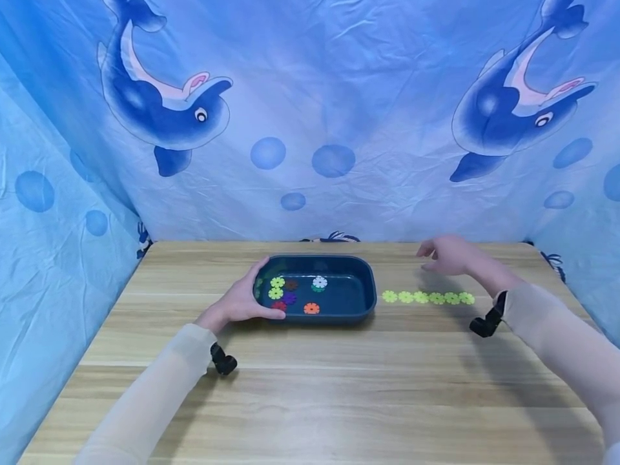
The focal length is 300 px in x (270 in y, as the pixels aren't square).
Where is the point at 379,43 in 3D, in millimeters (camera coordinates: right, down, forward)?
(103, -309, 442)

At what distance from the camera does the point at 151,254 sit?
0.773m

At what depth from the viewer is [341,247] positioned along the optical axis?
0.785 metres

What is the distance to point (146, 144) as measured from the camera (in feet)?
1.949

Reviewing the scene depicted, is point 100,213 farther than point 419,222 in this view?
No

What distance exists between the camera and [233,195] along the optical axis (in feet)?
2.263

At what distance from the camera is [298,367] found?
0.546 meters

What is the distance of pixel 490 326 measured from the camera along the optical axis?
1.474 feet

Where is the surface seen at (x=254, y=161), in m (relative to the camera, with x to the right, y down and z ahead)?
(-0.113, -0.163, 0.614)

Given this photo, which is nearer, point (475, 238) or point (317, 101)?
point (317, 101)

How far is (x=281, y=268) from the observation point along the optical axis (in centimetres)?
71.0

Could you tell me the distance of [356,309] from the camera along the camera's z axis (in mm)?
632

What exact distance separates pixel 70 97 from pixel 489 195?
86.5 cm

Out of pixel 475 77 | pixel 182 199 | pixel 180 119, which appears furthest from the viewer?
pixel 182 199

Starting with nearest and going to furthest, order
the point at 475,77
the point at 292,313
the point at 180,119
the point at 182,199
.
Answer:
1. the point at 475,77
2. the point at 180,119
3. the point at 292,313
4. the point at 182,199

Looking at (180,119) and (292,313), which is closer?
(180,119)

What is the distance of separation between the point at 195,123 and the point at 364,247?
1.649 feet

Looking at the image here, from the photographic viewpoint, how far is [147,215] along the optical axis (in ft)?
2.476

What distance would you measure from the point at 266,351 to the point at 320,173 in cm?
41.5

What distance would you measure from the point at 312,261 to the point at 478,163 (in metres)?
0.424

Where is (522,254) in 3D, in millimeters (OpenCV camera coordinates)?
(544, 62, 771)

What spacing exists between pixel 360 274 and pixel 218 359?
1.174 feet

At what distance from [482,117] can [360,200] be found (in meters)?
0.287
